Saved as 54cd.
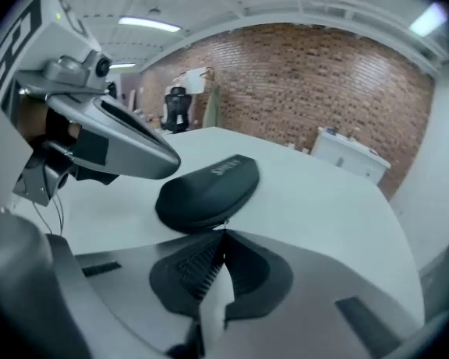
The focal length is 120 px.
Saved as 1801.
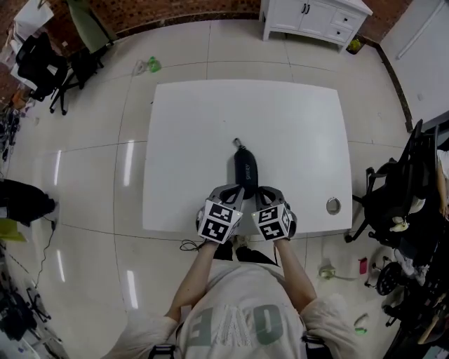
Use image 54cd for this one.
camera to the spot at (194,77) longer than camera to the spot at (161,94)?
no
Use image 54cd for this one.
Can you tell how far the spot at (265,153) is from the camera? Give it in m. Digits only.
0.36
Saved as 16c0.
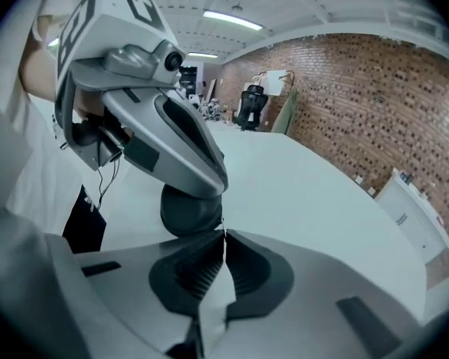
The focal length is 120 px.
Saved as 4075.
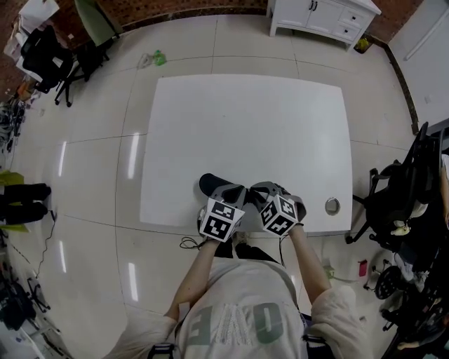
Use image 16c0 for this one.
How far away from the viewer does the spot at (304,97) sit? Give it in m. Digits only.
1.56
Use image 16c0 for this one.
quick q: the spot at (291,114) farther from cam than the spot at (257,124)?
no
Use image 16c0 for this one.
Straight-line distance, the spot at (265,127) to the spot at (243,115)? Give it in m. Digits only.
0.94
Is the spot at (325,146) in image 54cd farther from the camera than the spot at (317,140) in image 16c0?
no
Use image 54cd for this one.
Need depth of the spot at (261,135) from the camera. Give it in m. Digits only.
1.94
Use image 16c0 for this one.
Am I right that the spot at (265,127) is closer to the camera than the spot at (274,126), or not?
no
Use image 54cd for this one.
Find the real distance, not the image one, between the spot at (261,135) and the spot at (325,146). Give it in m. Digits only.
1.09
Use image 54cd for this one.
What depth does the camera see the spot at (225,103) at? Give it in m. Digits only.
2.04
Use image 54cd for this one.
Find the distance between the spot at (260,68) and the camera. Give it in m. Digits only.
1.39
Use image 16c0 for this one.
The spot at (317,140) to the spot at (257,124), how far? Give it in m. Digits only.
1.10
